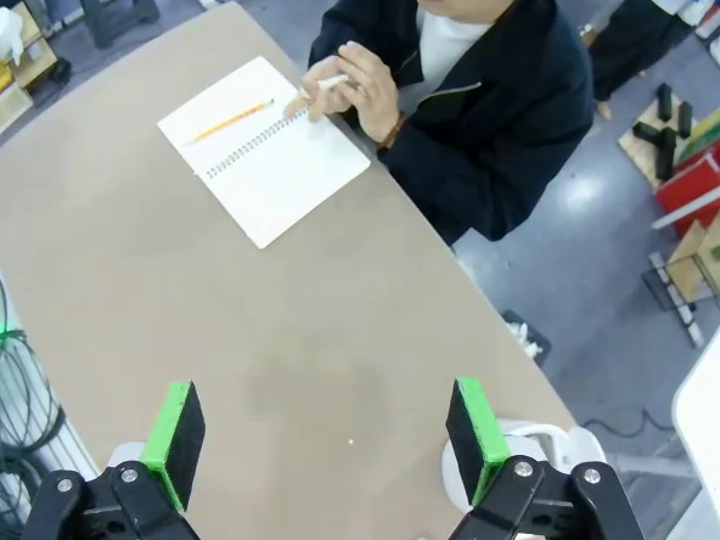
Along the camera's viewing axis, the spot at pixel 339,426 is 21.9 inches out.
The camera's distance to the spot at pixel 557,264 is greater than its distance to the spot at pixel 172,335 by 43.0 inches.
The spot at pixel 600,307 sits 64.2 inches from the camera.
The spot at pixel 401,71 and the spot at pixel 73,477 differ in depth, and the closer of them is the spot at pixel 73,477.
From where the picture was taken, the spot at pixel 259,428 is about 21.4 inches away.
